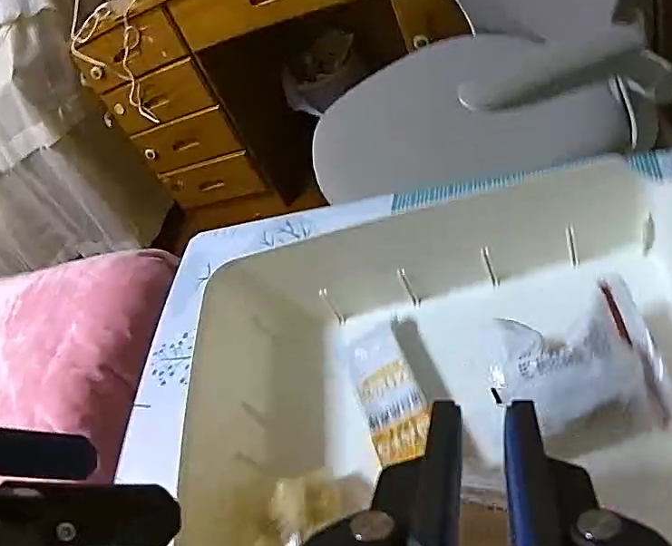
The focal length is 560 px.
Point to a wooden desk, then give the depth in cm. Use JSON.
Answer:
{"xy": [261, 12], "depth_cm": 112.3}

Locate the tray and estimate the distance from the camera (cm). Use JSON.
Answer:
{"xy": [261, 375], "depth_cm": 40.5}

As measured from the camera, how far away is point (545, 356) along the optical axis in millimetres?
288

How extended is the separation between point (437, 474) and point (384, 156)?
0.784 m

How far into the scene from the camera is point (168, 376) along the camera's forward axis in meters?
0.476

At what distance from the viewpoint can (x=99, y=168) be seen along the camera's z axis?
4.941ft

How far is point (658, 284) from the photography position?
1.079ft

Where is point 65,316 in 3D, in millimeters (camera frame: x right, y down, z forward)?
(-444, 66, 826)

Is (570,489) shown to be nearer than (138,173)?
Yes

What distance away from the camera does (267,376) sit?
0.410 meters

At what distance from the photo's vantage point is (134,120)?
141.2 centimetres

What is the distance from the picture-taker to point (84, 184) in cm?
148.8

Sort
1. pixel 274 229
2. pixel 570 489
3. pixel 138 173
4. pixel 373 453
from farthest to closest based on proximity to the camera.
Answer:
pixel 138 173 → pixel 274 229 → pixel 373 453 → pixel 570 489

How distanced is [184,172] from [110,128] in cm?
27.3

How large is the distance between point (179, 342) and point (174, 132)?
108.0cm

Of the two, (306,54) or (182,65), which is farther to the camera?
(306,54)

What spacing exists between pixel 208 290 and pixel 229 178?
121.8 cm

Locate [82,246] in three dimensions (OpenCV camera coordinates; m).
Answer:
(-0.856, -0.086, 1.718)

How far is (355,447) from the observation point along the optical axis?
0.358 m
